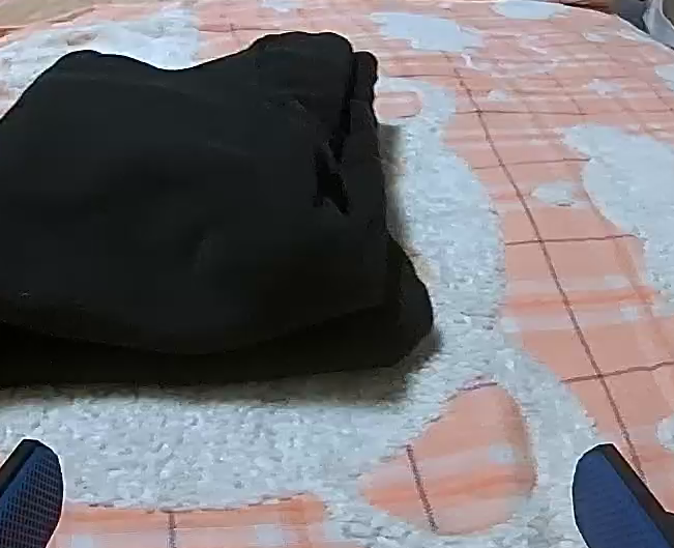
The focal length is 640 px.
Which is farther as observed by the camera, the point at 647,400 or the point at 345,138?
the point at 345,138

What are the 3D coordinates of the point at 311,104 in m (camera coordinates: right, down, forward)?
(-0.011, -0.074, 0.270)

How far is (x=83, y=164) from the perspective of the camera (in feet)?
0.80

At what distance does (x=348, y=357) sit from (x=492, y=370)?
52 mm

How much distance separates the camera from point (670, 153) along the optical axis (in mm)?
358

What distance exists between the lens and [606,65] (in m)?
0.49

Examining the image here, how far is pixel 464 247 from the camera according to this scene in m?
0.28

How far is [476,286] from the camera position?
10.05 inches

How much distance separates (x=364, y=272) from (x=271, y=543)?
0.09 metres

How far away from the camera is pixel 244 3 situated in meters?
0.66

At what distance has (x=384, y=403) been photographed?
0.22 meters

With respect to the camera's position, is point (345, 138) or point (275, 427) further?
point (345, 138)

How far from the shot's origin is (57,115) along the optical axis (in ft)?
0.92

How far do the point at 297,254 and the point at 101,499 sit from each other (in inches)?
4.04

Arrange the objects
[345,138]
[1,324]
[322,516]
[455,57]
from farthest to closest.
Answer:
[455,57]
[345,138]
[1,324]
[322,516]

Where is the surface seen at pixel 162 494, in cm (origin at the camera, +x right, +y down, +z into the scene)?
(-5.6, 7.0, 18.9)

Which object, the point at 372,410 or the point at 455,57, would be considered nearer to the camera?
the point at 372,410

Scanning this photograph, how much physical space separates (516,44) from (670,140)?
20.4 cm

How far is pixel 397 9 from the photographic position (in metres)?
0.63

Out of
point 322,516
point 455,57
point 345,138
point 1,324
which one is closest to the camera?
point 322,516

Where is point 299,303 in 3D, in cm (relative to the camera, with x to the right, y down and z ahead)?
(-1.2, 0.9, 20.7)

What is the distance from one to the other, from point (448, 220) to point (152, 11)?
49.7 cm

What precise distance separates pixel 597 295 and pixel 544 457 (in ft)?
0.29
